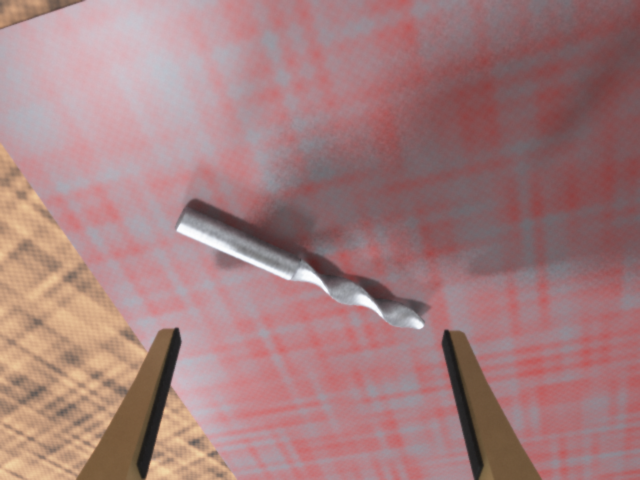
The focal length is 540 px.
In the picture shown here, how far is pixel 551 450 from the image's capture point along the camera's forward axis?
185 mm

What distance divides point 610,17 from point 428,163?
43 millimetres

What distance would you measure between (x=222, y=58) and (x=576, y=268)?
9.9 centimetres

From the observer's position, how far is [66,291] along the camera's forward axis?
147mm

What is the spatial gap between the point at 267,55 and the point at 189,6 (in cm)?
1.7

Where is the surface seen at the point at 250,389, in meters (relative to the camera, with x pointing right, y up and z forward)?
(-0.022, -0.046, 0.169)

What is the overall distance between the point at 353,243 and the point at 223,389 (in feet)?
0.23

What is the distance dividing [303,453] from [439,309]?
79 millimetres

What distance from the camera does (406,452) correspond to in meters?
0.19

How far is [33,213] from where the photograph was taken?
132 millimetres

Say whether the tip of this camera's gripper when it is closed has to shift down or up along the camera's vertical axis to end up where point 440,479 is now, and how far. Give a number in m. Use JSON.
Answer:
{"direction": "down", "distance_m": 0.065}

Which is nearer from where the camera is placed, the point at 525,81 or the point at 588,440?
the point at 525,81

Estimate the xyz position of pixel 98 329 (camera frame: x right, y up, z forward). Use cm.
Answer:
(-6.3, -2.6, 15.6)

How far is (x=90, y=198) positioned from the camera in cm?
12.8

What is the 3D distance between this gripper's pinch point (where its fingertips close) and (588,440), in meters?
0.12

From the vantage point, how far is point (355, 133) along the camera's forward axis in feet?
0.38

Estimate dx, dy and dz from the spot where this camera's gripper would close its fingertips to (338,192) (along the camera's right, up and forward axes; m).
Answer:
(0.006, 0.033, 0.001)

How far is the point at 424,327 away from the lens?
15.1 cm

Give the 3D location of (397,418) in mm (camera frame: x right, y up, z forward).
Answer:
(25, -58, 176)

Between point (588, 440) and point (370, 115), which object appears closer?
point (370, 115)

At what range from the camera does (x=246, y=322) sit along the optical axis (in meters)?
0.15

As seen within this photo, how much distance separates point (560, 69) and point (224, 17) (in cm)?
6.7

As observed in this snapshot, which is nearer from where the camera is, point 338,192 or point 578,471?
point 338,192

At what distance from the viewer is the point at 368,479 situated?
19.8 cm
